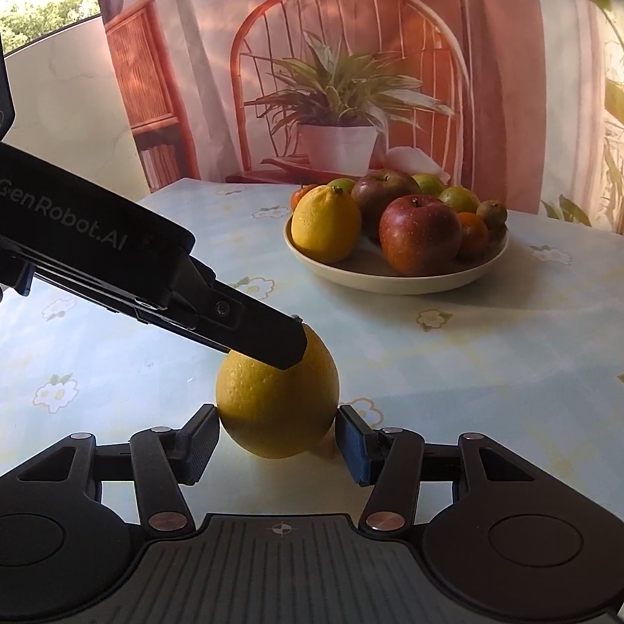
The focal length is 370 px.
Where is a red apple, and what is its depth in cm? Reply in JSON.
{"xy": [419, 229], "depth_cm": 22.1}
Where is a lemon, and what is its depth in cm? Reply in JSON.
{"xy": [276, 412], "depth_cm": 12.5}
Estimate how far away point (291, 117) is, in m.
0.554
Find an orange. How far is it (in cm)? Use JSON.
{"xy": [474, 229], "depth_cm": 25.4}
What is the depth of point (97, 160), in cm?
92.1
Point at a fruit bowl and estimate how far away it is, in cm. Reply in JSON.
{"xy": [372, 276], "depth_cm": 23.3}
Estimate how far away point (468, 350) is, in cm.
20.4
